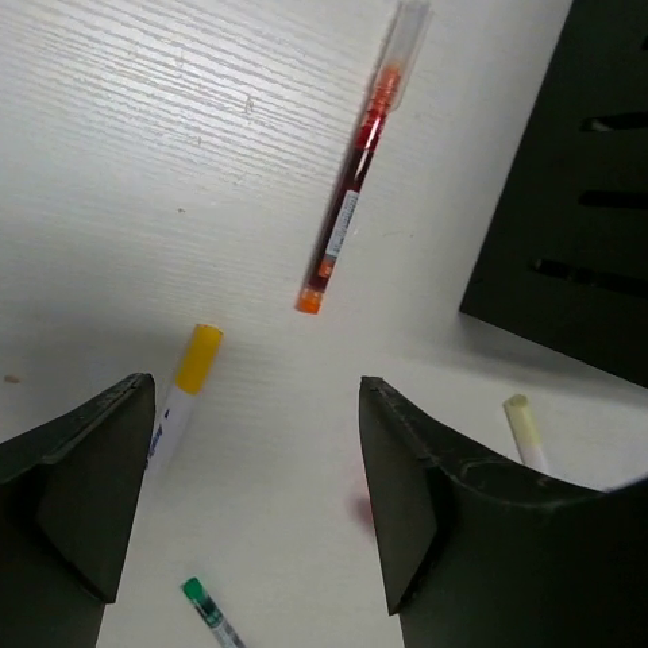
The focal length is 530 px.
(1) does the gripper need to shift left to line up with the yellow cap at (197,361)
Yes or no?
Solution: Yes.
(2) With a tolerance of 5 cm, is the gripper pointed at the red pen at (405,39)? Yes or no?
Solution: No.
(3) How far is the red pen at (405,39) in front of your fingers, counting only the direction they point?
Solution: ~16.5 cm.
